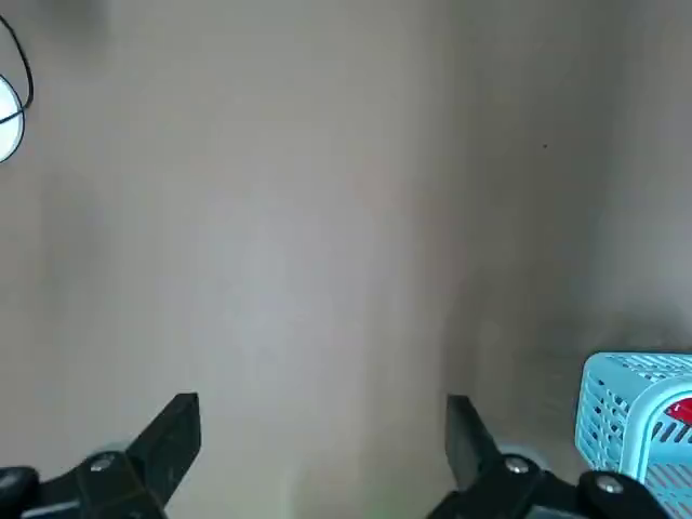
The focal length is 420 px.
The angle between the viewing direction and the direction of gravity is 9°.
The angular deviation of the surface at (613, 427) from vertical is 9°.
